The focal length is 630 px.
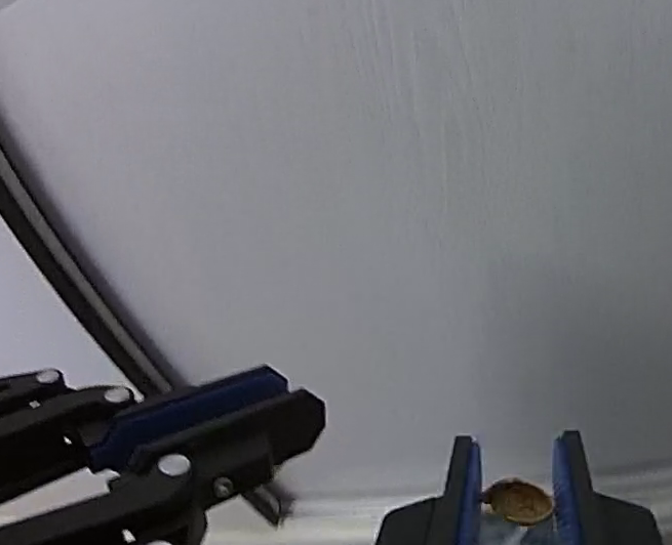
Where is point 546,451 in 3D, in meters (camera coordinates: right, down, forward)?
(0.191, 0.167, 0.542)

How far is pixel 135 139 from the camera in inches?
14.12

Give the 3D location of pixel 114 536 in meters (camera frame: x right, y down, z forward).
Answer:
(-0.050, 0.053, 0.120)

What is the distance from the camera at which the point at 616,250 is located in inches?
14.14

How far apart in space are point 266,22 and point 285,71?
0.029 metres

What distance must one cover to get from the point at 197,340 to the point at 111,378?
0.331 ft

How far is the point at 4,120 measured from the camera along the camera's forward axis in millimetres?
360

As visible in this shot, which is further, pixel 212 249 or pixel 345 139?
pixel 212 249

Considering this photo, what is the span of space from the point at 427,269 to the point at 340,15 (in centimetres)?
17.6

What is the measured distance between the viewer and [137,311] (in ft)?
1.559

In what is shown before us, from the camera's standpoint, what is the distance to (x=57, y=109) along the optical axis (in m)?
0.349

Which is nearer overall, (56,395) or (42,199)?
(56,395)

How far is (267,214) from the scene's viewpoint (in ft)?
1.264

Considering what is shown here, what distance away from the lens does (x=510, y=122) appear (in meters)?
0.312

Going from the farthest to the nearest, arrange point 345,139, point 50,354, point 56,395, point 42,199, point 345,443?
1. point 345,443
2. point 50,354
3. point 42,199
4. point 345,139
5. point 56,395

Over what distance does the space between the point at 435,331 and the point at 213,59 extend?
0.790 ft

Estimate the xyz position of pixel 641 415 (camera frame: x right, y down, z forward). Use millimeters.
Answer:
(259, 124, 483)

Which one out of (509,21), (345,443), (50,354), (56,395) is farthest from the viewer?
(345,443)

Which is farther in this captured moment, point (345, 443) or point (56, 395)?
point (345, 443)

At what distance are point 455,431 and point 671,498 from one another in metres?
0.235

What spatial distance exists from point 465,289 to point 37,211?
304mm

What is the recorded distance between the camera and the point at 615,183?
12.78 inches

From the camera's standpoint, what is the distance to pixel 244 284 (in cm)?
43.5
